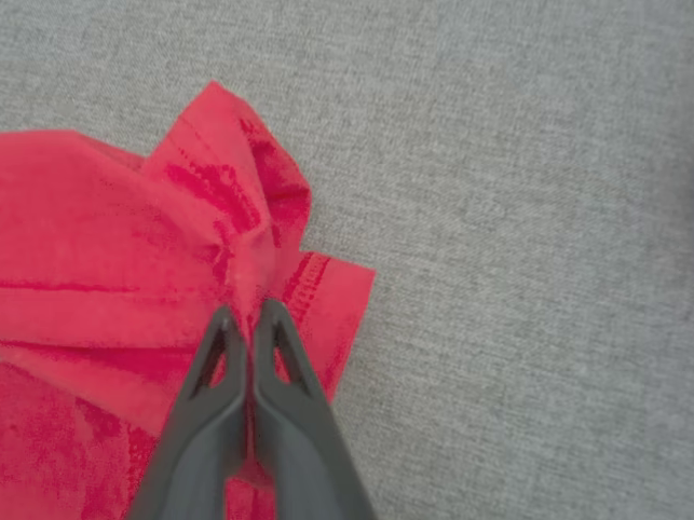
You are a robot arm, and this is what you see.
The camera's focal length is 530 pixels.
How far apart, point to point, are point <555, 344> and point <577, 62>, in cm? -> About 8.6 centimeters apart.
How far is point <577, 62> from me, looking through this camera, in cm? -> It's 17.7 centimeters away.
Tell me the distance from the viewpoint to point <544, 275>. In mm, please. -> I'd say 157 millimeters.
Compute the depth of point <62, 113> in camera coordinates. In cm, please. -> Its depth is about 16.8 centimeters.
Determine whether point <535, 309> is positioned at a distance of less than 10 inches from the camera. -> Yes.
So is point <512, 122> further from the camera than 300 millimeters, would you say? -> No.
